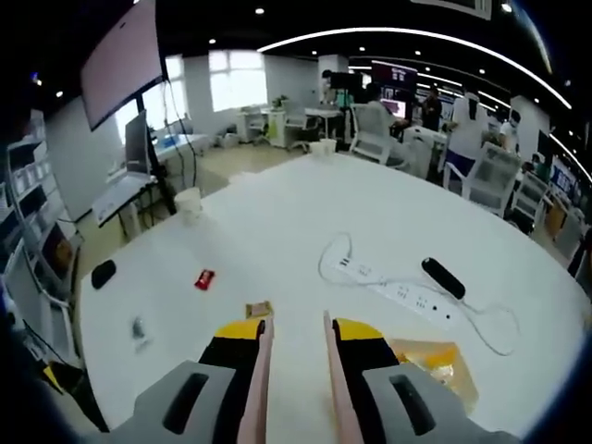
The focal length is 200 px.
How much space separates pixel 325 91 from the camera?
3495 millimetres

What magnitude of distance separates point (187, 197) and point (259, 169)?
260.7cm

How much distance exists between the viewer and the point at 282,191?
60.3cm

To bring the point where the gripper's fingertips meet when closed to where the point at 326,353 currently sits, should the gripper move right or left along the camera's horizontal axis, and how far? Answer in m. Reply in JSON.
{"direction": "right", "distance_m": 0.028}

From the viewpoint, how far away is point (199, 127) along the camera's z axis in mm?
3813

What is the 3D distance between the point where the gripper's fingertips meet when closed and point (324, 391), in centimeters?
17.0

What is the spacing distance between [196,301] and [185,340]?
0.08m

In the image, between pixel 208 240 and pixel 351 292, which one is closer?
pixel 351 292

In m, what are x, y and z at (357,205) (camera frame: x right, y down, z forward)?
(0.164, -0.064, 0.531)

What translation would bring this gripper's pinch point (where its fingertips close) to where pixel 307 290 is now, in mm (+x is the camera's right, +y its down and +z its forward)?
(3, 51, 195)

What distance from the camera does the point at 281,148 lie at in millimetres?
3777

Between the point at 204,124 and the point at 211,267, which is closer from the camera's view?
the point at 211,267

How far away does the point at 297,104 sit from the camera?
3.02 m

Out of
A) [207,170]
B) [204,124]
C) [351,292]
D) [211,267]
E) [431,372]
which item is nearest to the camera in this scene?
[431,372]

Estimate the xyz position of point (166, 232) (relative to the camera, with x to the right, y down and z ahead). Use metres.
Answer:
(-0.376, 0.011, 0.462)

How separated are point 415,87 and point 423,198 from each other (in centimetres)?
226.4

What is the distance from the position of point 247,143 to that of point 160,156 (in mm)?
3171

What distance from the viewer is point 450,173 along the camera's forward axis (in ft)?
3.95

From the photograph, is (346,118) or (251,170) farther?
(346,118)

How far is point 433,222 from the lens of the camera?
0.46 m

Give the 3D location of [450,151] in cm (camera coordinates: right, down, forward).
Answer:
(160.4, -81.9, 149.2)

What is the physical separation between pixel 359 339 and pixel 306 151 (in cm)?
369.3

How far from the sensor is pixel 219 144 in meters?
4.23

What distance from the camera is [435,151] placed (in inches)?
74.53

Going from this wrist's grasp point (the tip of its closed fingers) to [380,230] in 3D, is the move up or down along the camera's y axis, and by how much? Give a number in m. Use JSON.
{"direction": "up", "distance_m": 0.050}

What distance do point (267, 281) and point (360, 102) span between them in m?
3.85

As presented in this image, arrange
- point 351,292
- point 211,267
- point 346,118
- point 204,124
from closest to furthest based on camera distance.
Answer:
point 351,292 → point 211,267 → point 346,118 → point 204,124
